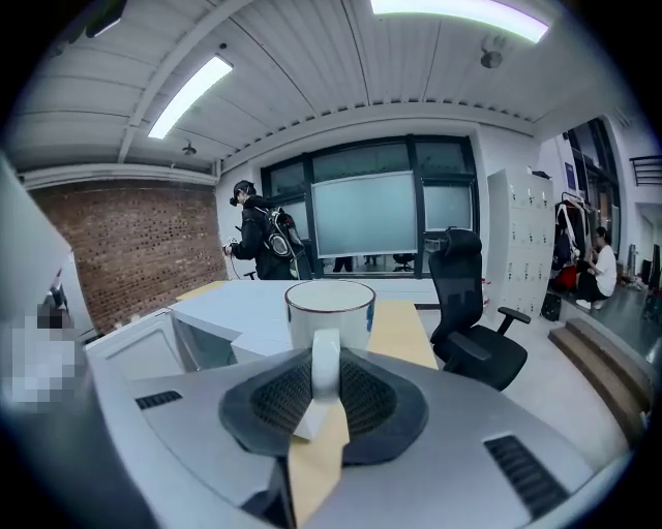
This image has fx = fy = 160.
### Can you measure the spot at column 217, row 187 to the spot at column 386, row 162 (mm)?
3387

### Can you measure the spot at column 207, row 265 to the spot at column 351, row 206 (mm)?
3014

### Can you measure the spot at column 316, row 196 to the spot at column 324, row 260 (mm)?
1163

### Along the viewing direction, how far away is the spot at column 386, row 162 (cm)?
222.8

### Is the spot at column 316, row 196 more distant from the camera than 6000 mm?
No

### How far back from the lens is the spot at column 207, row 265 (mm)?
2712

